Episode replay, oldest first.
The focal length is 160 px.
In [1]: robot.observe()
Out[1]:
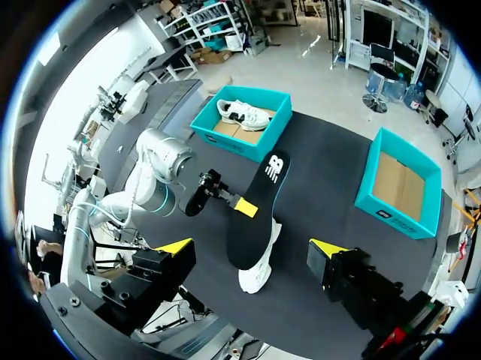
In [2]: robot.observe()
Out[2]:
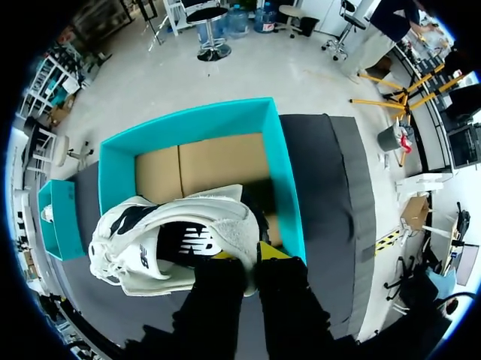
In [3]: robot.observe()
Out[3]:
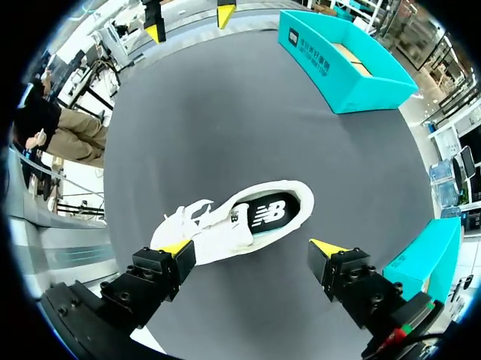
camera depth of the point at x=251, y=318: 241 mm
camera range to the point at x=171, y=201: 291 mm
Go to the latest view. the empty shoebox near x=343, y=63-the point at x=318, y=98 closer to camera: The empty shoebox near x=343, y=63
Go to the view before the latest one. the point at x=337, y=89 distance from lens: 1282 mm
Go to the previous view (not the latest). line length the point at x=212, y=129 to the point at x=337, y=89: 1648 mm
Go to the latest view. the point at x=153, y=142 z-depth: 319 mm
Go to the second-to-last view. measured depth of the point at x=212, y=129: 315 mm
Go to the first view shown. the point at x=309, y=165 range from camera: 595 mm
